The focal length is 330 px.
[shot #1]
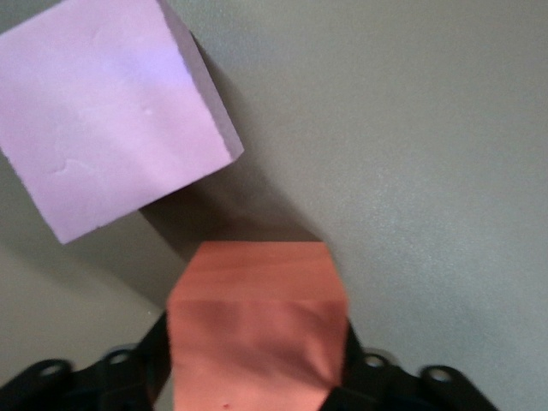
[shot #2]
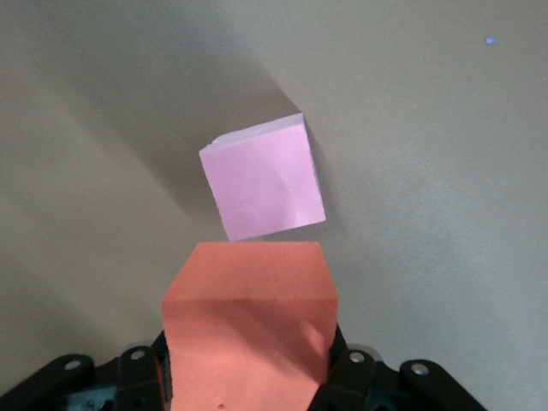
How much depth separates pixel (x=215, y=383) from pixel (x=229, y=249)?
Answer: 1.4 in behind.
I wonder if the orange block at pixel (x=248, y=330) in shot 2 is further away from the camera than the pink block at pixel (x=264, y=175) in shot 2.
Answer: no
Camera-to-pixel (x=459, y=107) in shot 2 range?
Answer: Pixel (x=459, y=107) in shot 2 sits about 8.8 in away.
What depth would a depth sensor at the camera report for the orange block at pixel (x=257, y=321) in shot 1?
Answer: Looks like 4.2 in.
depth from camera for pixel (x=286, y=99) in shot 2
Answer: 9.1 in, roughly.
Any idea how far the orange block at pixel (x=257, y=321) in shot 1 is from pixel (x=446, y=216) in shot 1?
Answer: I'd say 4.5 in.
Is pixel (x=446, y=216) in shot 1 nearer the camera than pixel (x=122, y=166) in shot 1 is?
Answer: no
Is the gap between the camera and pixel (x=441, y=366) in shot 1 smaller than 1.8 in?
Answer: no
